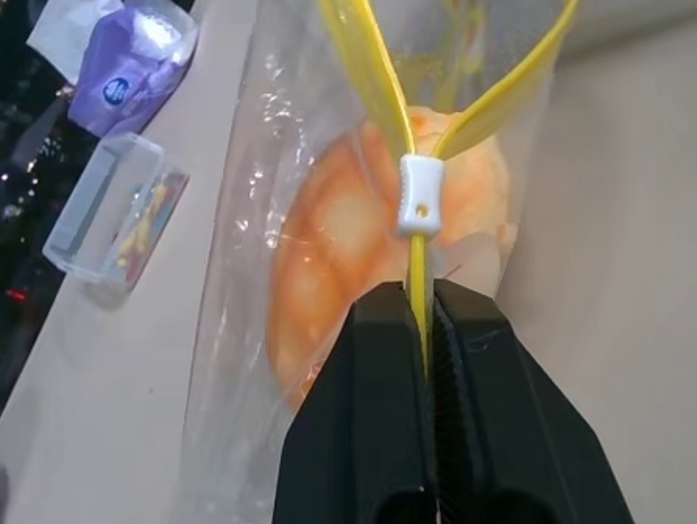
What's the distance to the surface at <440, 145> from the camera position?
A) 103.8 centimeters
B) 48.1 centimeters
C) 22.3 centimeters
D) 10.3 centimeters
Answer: D
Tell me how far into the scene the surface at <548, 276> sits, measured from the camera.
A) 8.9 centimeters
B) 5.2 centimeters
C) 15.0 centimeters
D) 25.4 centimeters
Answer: C
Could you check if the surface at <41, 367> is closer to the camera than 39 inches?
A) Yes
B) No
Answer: A
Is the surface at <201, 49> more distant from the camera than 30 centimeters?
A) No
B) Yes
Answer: B
